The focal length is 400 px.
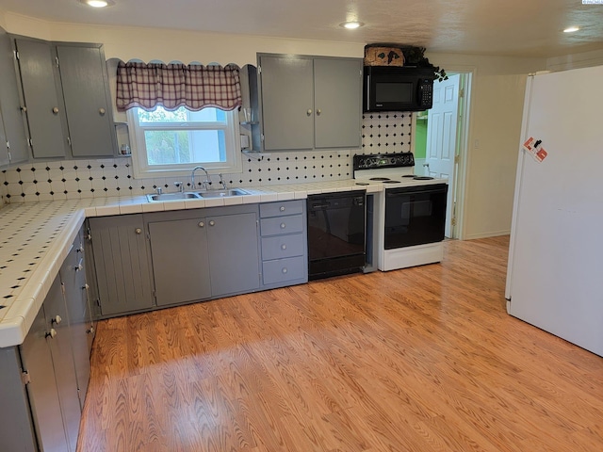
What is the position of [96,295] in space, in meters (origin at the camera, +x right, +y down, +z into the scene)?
(-1.53, 0.52, 2.98)

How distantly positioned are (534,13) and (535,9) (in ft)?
0.37

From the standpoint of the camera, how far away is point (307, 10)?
274cm

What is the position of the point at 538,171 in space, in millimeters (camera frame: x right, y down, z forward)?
(1572, -359, 2646)

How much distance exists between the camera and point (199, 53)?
10.7 ft

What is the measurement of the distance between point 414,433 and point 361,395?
0.34m

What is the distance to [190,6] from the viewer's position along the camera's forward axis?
2553 millimetres

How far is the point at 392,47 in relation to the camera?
3.96 meters

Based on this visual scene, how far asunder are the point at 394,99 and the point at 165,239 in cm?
259

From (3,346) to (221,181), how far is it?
9.18 feet

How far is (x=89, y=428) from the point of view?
1.90 m

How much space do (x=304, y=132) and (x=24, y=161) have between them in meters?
2.22

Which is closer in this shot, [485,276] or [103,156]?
[103,156]

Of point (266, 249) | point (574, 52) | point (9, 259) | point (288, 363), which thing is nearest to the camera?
point (9, 259)

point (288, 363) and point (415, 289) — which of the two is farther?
point (415, 289)

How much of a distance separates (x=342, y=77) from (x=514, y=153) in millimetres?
2763

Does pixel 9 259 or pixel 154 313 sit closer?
pixel 9 259

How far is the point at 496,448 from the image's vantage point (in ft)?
5.67

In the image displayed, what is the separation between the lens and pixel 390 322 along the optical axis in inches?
115

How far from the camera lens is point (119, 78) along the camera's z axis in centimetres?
325

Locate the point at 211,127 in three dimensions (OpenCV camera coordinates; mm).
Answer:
(-831, -910, 3686)

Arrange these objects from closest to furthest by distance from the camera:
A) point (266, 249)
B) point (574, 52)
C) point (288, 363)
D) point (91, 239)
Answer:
point (288, 363) → point (91, 239) → point (266, 249) → point (574, 52)

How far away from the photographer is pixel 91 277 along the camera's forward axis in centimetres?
293
